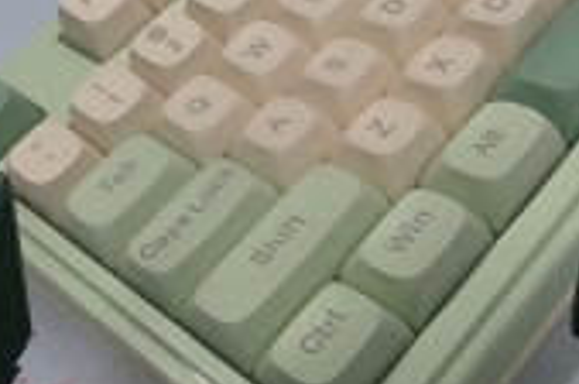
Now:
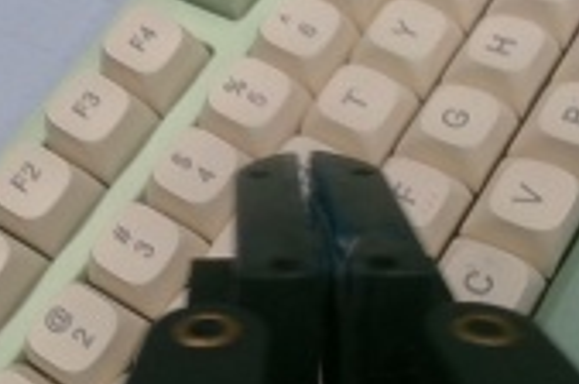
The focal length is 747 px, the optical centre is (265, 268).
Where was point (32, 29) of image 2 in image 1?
out of view
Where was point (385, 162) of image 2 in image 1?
out of view
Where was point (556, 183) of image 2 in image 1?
out of view
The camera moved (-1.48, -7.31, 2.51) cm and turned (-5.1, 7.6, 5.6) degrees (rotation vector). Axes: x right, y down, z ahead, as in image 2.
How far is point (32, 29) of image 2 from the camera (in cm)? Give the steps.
In image 1: out of view, so can't triangulate
Depth by eye ≈ 22.1 cm
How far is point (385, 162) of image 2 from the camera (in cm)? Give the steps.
In image 1: out of view, so can't triangulate
Depth by eye ≈ 14.0 cm
